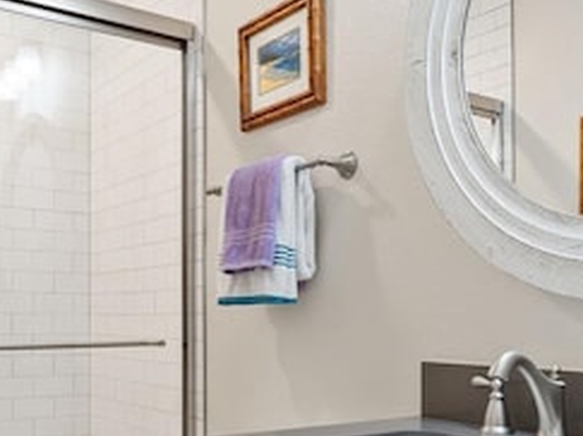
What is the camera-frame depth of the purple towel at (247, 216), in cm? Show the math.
Opposite edges: (254, 162), (248, 271)
True size across the view ≈ 25.6 cm
Size in the image = √((254 − 248)² + (271 − 162)²) = 109 px
Focal length ≈ 760 px
Depth = focal length × true size ÷ size in the image = 760 × 25.6 ÷ 109 = 178.5 cm
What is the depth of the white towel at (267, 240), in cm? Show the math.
Opposite edges: (269, 158), (268, 305)
True size across the view ≈ 34.1 cm
Size in the image = √((269 − 268)² + (305 − 158)²) = 147 px
Depth = focal length × true size ÷ size in the image = 760 × 34.1 ÷ 147 = 176.3 cm
